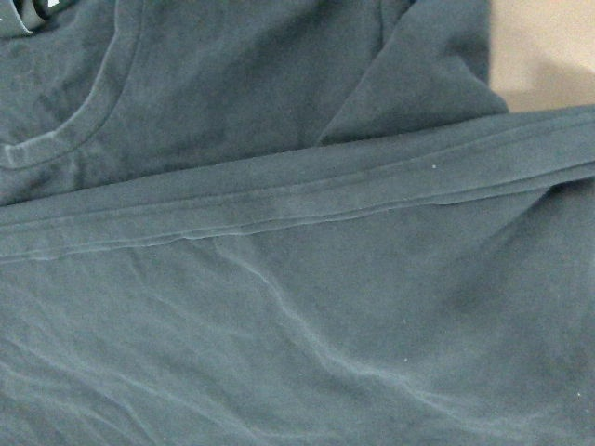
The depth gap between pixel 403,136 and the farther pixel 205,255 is 4.9 cm.
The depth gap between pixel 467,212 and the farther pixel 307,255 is 3.5 cm.
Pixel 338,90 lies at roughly 22.1 cm from the camera.
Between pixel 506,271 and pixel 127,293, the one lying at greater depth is pixel 127,293.
